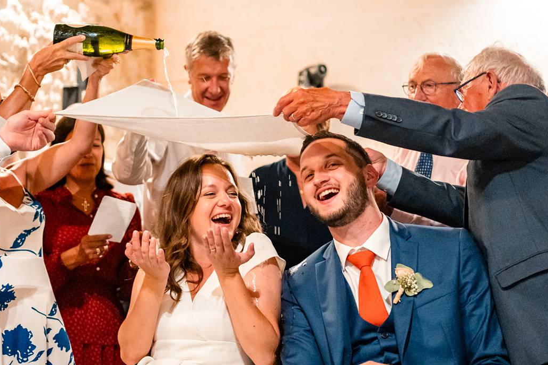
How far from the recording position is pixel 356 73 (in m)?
7.05

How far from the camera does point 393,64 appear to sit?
22.9 ft

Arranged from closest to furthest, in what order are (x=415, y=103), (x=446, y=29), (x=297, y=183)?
(x=415, y=103), (x=297, y=183), (x=446, y=29)

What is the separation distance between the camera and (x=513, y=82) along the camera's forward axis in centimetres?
296

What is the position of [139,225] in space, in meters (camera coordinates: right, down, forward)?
(-0.63, 0.20, 3.71)

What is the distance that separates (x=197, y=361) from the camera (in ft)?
9.10

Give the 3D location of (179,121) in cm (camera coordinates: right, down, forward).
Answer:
(-34, -22, 282)

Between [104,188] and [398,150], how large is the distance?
1978mm

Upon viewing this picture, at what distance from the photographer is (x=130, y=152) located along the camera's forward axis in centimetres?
385

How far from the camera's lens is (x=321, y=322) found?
8.82ft

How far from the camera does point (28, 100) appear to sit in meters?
3.03

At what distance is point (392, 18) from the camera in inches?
277

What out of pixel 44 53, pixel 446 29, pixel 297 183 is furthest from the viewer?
pixel 446 29

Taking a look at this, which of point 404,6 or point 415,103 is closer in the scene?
point 415,103

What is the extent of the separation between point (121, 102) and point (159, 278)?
667 millimetres

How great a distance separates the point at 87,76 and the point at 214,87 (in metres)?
1.11

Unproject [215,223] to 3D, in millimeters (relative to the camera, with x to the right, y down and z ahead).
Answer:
(-222, 156, 3033)

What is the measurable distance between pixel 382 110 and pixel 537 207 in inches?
23.3

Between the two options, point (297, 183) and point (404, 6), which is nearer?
point (297, 183)

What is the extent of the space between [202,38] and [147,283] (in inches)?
72.8

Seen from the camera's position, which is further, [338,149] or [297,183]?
[297,183]

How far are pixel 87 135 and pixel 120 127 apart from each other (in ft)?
0.93

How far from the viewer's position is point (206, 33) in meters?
4.30
